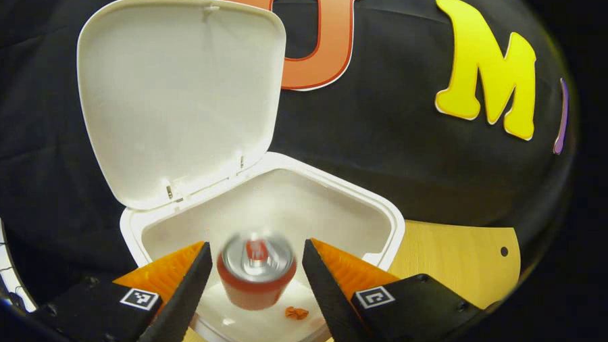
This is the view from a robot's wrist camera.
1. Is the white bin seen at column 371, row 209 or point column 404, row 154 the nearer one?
the white bin seen at column 371, row 209
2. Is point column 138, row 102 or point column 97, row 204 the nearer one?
point column 138, row 102
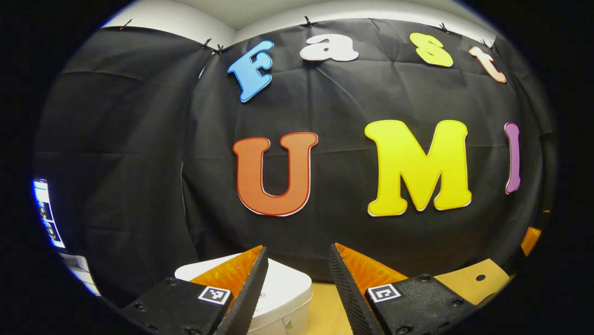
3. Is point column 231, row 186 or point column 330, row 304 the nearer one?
point column 330, row 304
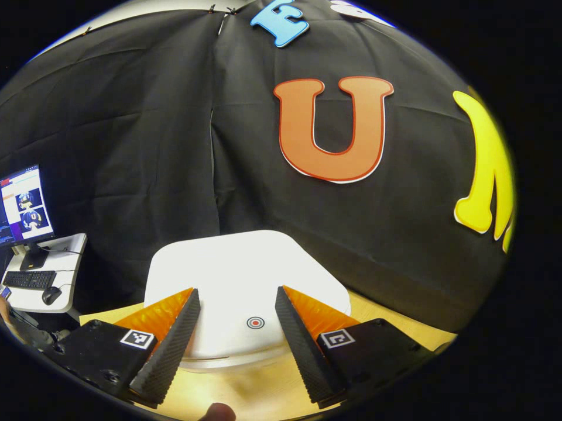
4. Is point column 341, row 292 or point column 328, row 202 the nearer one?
point column 341, row 292
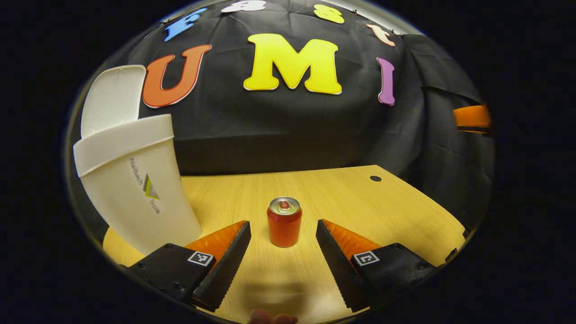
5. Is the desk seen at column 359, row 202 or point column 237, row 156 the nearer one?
the desk seen at column 359, row 202
